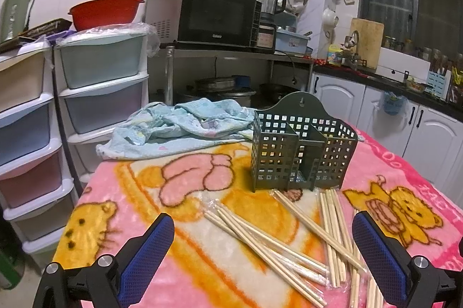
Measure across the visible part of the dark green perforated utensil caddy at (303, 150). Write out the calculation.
True size ~ 17.6 cm
Opposite edges: (302, 92), (305, 188)
Apparent size = sqrt((305 - 302)**2 + (188 - 92)**2) = 96 px
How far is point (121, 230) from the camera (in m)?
0.247
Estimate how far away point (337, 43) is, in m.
1.827
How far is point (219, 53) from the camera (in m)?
0.816
